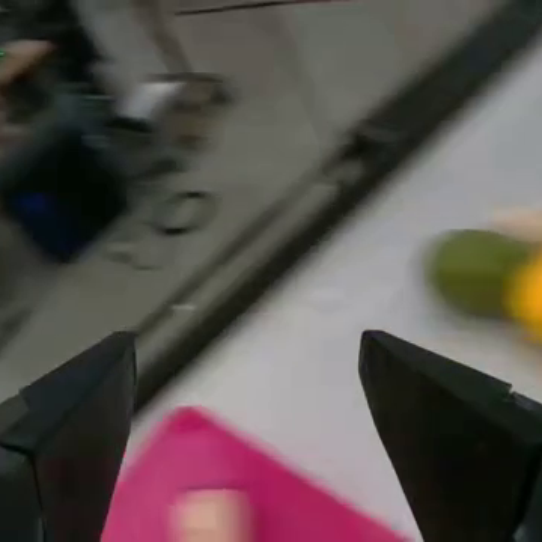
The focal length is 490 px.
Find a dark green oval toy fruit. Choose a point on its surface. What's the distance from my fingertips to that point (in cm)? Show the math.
Where the fingertips would meet: at (248, 361), depth ≈ 11.0 cm
Dark green oval toy fruit: at (478, 258), depth ≈ 27.7 cm
Ahead = object depth - fingertip depth = 27.7 - 11.0 = 16.7 cm
Right of the fingertips ≈ 14.7 cm
Down from the fingertips ≈ -2.9 cm
Distance = √(ahead² + right² + down²) = √(16.7² + 14.7² + (-2.9)²) = 22.4 cm
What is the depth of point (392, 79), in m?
2.132
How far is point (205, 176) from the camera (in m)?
2.312
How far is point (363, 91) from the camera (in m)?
2.174
